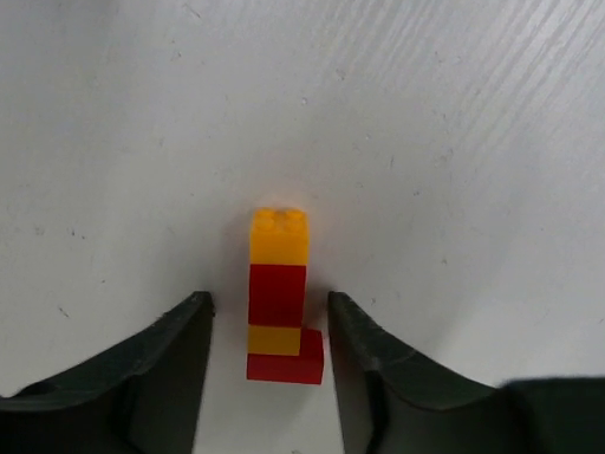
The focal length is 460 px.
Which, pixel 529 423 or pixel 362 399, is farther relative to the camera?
pixel 362 399

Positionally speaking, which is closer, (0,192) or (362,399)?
(362,399)

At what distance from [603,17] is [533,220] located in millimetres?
55

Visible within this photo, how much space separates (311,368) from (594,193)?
0.326 ft

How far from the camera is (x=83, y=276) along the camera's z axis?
146 millimetres

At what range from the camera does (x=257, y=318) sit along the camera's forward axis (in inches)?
5.34

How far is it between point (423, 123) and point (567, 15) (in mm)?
43

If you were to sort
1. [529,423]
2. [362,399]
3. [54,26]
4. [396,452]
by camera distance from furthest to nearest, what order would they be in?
[54,26] → [362,399] → [396,452] → [529,423]

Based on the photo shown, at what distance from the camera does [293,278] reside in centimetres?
13.1

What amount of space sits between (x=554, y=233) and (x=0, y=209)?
170mm

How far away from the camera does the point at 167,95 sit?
0.416 feet

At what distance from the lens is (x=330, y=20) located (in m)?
0.122

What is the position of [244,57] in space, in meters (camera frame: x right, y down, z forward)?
(-0.016, -0.045, 0.124)

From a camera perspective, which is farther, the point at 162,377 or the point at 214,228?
the point at 214,228

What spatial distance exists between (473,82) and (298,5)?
0.166 feet

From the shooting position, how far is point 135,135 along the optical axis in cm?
13.0

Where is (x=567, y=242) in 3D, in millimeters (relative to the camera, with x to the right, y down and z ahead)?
(82, 5, 145)

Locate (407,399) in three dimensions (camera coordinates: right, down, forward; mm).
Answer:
(15, 24, 64)

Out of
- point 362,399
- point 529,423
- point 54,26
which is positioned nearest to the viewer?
point 529,423

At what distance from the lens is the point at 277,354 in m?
0.140

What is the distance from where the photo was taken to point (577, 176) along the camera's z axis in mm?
138

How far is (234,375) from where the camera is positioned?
0.160 metres

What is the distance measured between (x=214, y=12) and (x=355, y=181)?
5.9 cm
